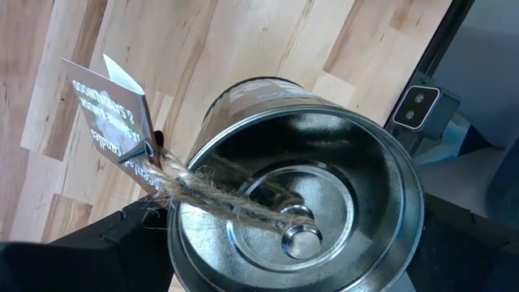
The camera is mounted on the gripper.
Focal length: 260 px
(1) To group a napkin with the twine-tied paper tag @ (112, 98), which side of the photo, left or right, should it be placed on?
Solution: left
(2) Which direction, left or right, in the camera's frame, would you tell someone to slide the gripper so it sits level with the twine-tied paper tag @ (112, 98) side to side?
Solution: left
